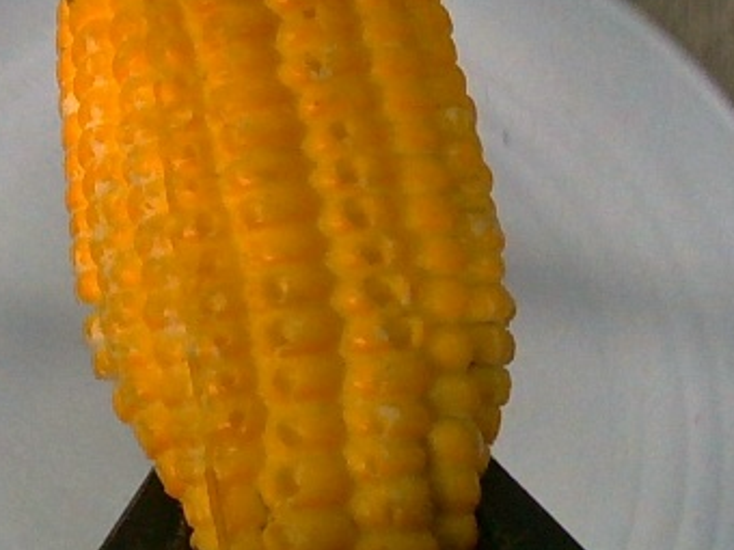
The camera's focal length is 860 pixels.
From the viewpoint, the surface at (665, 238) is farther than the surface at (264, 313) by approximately 12.2 centimetres.
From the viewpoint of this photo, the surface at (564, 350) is 19.4 centimetres away.
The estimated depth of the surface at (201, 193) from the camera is 7.9 centimetres.
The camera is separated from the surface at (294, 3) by 8.4 centimetres.
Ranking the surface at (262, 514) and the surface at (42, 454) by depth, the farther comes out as the surface at (42, 454).
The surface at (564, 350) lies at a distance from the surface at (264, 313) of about 12.9 centimetres.
